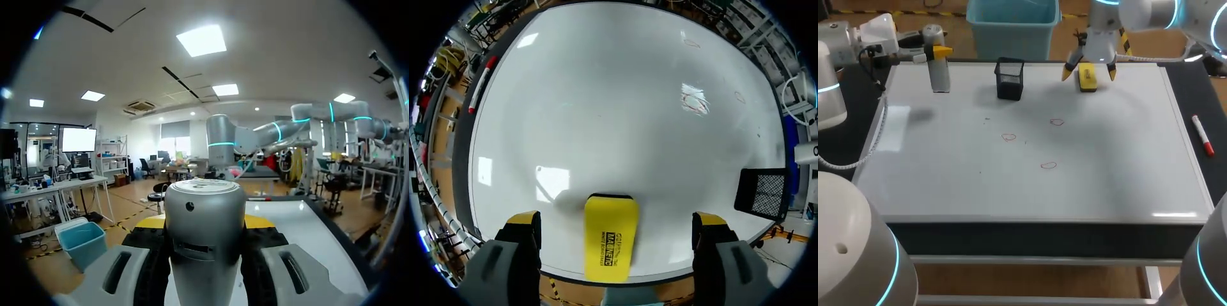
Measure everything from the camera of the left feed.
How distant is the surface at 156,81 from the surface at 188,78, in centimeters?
70.3cm or so.

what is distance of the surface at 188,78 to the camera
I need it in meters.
The camera is 2.524m from the surface at 188,78.

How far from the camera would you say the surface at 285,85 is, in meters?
2.511m.

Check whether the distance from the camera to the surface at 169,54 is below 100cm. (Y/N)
N

